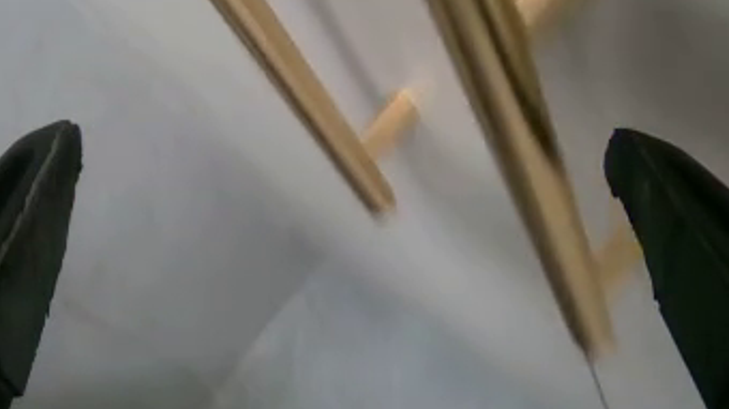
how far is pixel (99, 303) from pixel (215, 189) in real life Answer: 0.164 meters.
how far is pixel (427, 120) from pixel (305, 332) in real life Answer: 0.657 meters.
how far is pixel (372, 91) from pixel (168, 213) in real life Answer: 0.477 meters.
